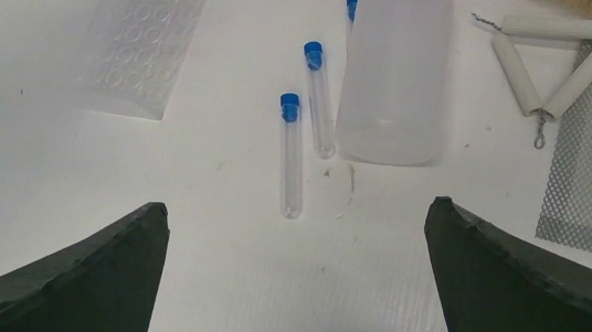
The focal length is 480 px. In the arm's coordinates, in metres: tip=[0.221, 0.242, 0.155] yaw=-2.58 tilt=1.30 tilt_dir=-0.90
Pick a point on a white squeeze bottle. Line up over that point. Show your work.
White squeeze bottle: pixel (389, 119)
Spot straight below the gripper: (384, 275)
Offset right in the picture ~ 0.017 m
Offset up in the picture ~ 0.071 m
Picture right, in the arm's axes = (cos(yaw), sin(yaw)) = (cos(-2.58), sin(-2.58)) = (-0.846, -0.533)
Picture up, in the arm's axes = (-sin(yaw), cos(yaw)) = (0.533, -0.846)
Move = offset right * picture right + offset up * picture up = 0.017 * (-0.846, -0.533) + 0.071 * (0.533, -0.846) = (0.023, -0.069) m
Target = tip + move = (0.221, 0.242) + (0.023, -0.069) = (0.244, 0.173) m
Distance to move = sqrt(0.023**2 + (-0.069)**2) = 0.073 m
Lined up to begin with (within 0.02 m)? 0.073 >= 0.02, so no
